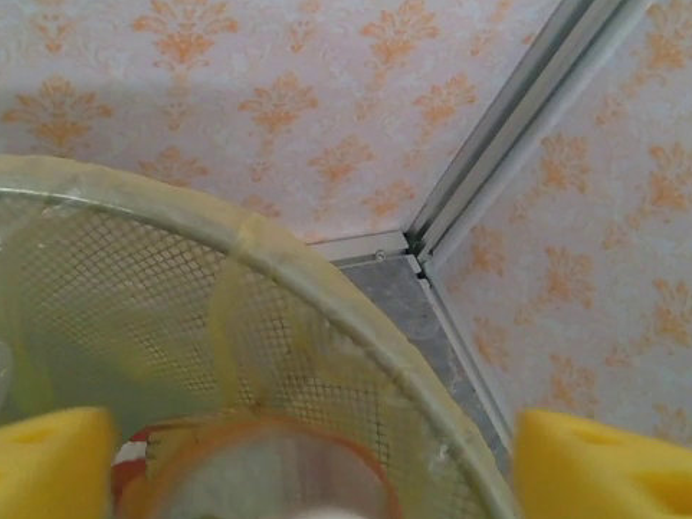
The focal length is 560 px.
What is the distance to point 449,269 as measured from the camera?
609mm

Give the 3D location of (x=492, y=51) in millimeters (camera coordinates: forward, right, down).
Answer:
(420, 110, -157)

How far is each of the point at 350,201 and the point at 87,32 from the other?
28.5cm

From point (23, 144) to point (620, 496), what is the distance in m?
0.36

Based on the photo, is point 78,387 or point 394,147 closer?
point 78,387

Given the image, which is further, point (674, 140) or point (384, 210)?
point (384, 210)

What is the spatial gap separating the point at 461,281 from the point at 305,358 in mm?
448

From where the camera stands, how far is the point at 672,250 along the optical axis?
395 mm

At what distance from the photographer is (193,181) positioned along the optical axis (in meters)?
0.41

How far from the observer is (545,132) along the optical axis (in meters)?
0.47

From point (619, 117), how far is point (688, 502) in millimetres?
391

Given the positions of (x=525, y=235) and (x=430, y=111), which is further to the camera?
(x=525, y=235)

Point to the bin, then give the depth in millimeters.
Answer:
(148, 236), 158 millimeters

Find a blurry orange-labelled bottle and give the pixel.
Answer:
(256,466)

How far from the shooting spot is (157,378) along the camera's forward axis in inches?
8.19

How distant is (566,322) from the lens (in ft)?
1.60

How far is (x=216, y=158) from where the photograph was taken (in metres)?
0.40

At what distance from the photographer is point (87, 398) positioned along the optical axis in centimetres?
22.4

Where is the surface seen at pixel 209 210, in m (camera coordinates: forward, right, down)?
(0.158, -0.039, -0.014)
